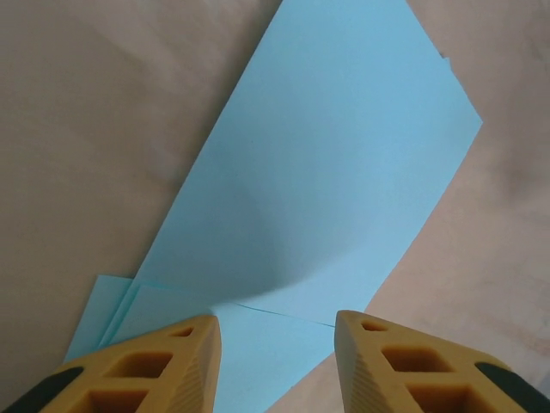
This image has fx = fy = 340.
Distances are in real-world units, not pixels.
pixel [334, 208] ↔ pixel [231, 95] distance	52 mm
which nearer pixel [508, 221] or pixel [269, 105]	pixel [269, 105]
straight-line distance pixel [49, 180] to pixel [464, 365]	86 mm
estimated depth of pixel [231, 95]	81 mm
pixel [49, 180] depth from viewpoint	63 mm
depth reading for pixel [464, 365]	62 mm
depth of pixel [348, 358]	78 mm
